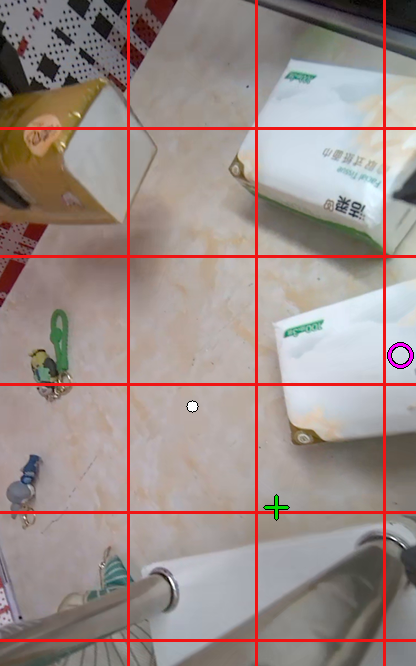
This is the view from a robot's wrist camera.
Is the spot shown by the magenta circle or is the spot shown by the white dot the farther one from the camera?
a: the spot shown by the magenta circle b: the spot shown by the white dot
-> b: the spot shown by the white dot
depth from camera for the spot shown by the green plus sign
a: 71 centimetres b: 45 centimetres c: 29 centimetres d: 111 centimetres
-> c: 29 centimetres
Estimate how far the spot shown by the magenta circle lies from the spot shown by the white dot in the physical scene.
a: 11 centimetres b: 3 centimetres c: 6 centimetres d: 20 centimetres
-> d: 20 centimetres
